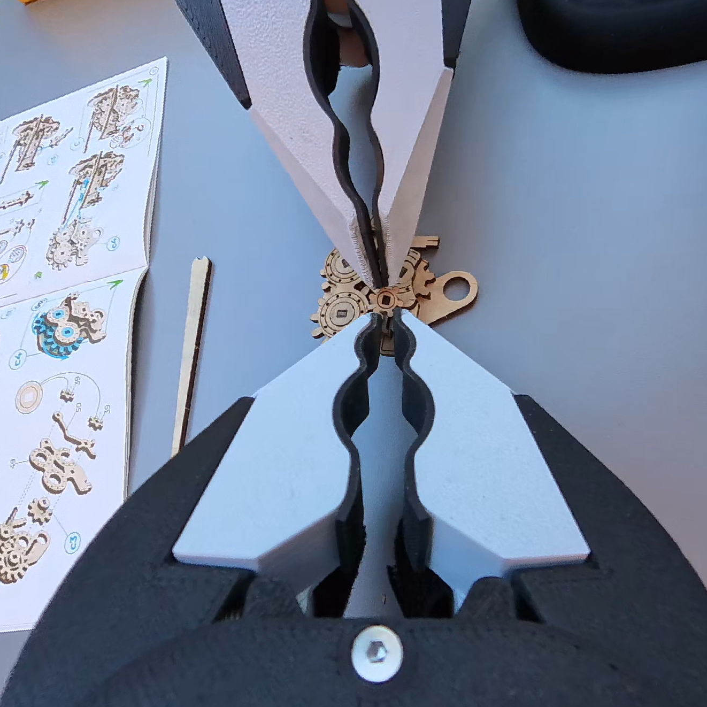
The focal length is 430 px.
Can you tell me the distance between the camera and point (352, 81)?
0.222 m

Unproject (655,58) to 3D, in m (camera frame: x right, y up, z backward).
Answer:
(0.123, 0.119, -0.163)

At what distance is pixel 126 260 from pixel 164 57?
14.8cm

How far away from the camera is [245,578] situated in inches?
2.53

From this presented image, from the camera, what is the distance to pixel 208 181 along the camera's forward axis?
23.1cm

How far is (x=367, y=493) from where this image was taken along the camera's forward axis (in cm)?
15.0

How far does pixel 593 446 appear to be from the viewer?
0.131m

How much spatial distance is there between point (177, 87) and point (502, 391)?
277 millimetres

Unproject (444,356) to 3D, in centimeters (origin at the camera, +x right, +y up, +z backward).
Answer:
(2.4, -0.1, -10.7)

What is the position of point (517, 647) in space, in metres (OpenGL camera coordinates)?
(0.020, -0.035, -0.049)

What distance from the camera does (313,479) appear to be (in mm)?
77

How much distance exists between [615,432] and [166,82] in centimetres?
30.7

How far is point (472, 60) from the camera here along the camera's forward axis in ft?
0.660

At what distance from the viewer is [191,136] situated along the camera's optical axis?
0.248m

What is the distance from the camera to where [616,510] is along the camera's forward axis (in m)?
0.067

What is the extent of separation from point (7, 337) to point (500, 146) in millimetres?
250

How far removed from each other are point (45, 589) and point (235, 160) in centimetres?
20.7
